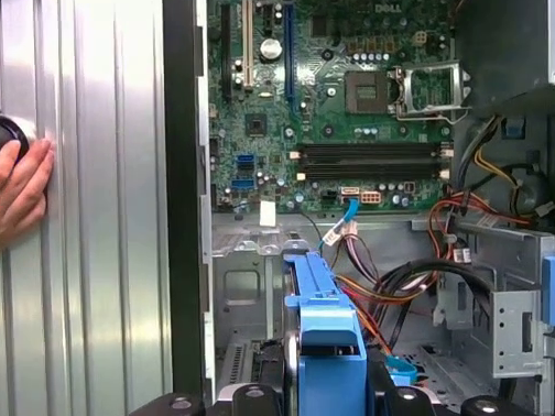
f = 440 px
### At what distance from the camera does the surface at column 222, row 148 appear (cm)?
approximately 43 cm

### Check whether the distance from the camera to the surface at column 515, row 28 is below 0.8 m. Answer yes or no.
yes

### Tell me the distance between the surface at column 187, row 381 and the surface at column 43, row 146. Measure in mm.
approximately 282 mm

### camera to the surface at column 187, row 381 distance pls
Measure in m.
approximately 0.28 m

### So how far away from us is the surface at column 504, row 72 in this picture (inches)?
approximately 14 in

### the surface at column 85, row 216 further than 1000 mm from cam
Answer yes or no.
no

